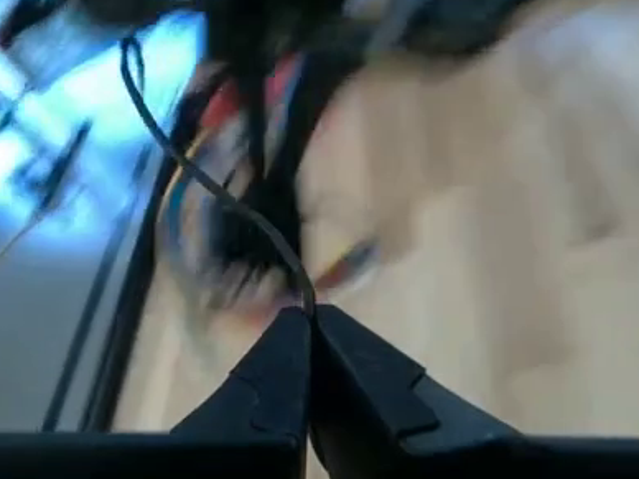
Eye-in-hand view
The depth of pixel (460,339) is 36cm.
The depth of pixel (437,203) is 45cm.
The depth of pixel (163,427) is 41cm.
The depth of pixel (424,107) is 53cm.
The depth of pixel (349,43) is 22cm.
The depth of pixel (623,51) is 47cm.
